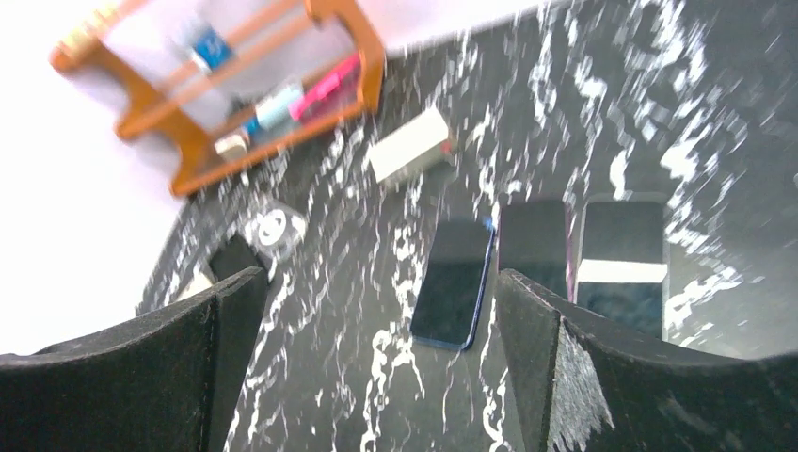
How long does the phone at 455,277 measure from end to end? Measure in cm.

14.6 cm

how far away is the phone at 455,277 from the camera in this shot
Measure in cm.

44.8 cm

